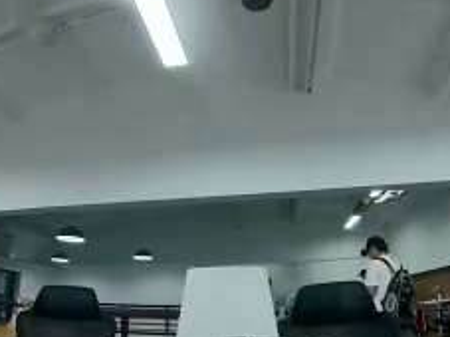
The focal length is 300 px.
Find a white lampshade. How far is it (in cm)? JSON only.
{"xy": [223, 300], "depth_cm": 37.2}
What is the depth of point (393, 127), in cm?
327.5
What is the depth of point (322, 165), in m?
3.206
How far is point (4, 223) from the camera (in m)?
4.986
